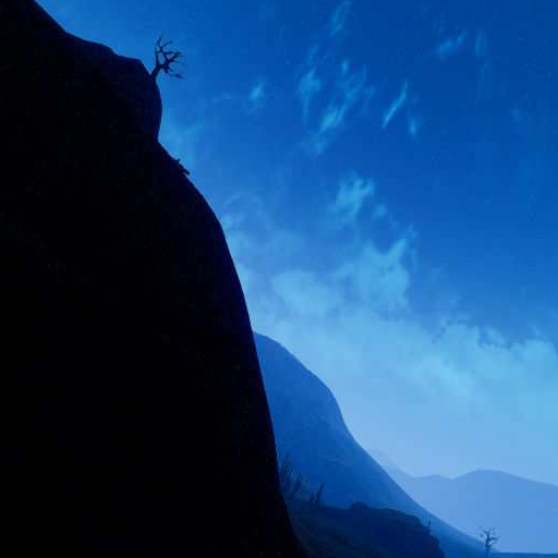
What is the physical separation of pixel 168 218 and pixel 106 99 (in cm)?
448

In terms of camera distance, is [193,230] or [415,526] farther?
[415,526]

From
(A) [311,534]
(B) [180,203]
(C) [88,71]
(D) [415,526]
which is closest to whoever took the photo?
(C) [88,71]

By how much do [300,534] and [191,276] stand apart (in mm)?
20676

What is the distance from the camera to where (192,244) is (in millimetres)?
13876

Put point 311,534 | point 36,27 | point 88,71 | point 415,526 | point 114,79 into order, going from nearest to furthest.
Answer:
point 36,27 → point 88,71 → point 114,79 → point 311,534 → point 415,526

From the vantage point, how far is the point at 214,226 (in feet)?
50.1

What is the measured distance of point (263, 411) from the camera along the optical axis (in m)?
12.2

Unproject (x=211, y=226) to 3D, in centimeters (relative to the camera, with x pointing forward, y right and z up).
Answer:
(1515, -289, 238)

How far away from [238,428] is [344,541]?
34.8 m

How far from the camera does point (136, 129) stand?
13633 millimetres

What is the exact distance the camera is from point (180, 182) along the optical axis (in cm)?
1517

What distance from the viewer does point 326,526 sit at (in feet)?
136

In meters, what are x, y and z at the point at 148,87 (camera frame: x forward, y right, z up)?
(21.90, -8.27, 12.28)

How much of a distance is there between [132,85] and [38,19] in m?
11.0

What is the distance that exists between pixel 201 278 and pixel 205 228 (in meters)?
2.42

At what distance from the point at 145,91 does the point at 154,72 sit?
17.8 ft

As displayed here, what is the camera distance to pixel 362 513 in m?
57.5

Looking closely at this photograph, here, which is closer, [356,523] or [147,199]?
[147,199]

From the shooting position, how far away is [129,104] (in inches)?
536

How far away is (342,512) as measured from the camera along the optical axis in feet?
196

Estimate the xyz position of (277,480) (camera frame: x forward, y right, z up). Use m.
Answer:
(12.16, -0.03, -6.61)

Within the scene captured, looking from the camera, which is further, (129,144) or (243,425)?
(129,144)
